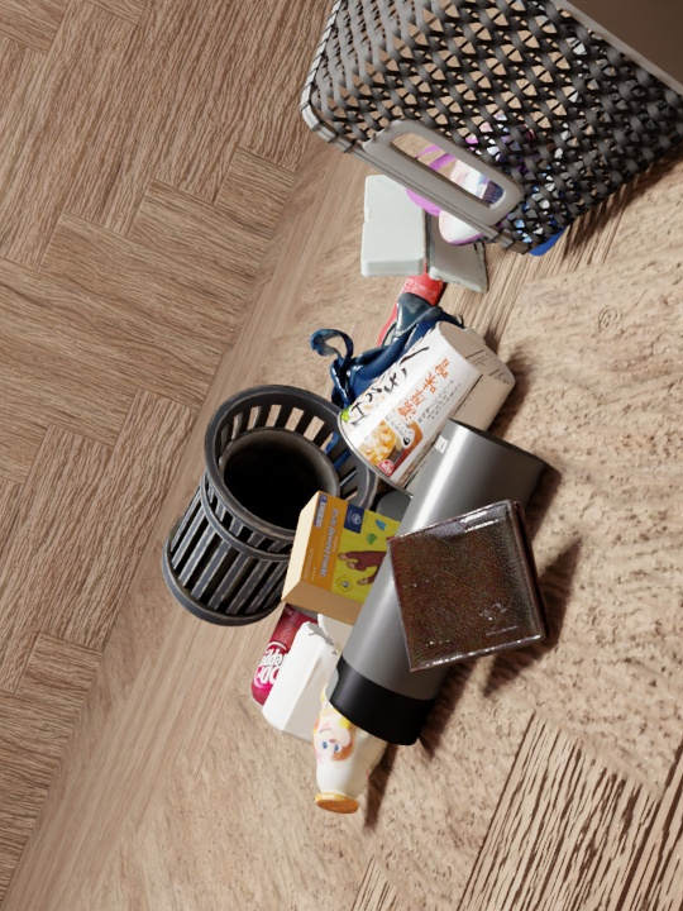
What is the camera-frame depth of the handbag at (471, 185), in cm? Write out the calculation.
Edges: (397, 140), (557, 242)
Real span across the view ≈ 19.3 cm
Span in pixels = √((557 - 397)² + (242 - 140)²) = 190 px
Focal length ≈ 1160 px
Depth = focal length · real span / span in pixels = 1160 · 19.3 / 190 = 117.8 cm
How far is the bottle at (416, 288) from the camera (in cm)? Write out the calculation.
Edges: (418, 274), (384, 343)
Real span across the view ≈ 8.8 cm
Span in pixels = √((418 - 384)² + (343 - 274)²) = 77 px
Depth = focal length · real span / span in pixels = 1160 · 8.8 / 77 = 132.6 cm
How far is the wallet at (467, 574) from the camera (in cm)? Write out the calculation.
Edges: (449, 520), (482, 657)
Real span across the view ≈ 9.9 cm
Span in pixels = √((482 - 449)² + (657 - 520)²) = 141 px
Depth = focal length · real span / span in pixels = 1160 · 9.9 / 141 = 81.4 cm
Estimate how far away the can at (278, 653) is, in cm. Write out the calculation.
Edges: (305, 611), (251, 697)
Real span across the view ≈ 10.5 cm
Span in pixels = √((305 - 251)² + (697 - 611)²) = 102 px
Depth = focal length · real span / span in pixels = 1160 · 10.5 / 102 = 119.4 cm
